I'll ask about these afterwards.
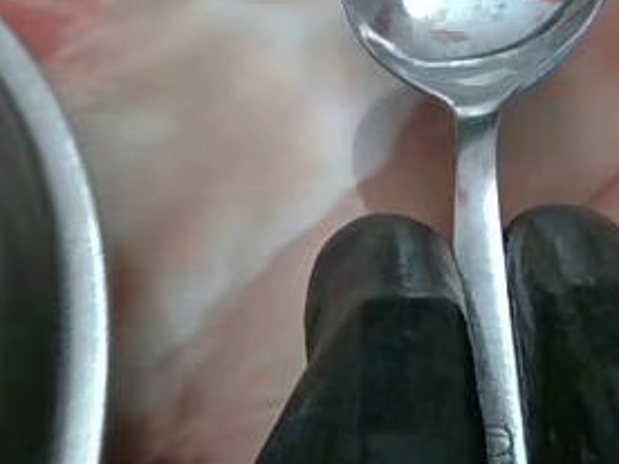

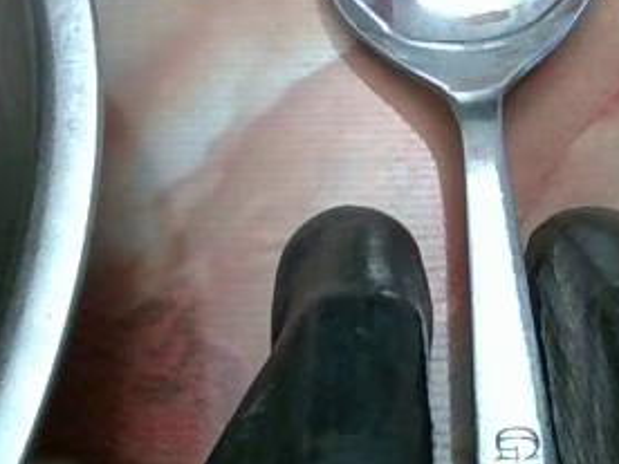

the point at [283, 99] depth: 0.115 m
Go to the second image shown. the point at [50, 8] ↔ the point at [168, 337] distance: 0.036 m
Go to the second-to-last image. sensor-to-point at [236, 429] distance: 0.113 m
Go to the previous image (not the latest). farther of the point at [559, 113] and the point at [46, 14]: The point at [46, 14]
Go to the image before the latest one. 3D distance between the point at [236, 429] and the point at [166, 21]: 0.079 m
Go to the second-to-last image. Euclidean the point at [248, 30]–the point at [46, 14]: 0.038 m
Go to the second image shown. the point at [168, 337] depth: 0.099 m
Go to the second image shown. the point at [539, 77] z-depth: 0.123 m
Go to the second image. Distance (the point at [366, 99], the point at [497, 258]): 0.031 m
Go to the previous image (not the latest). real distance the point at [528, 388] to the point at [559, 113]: 0.070 m
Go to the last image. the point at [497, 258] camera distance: 0.103 m
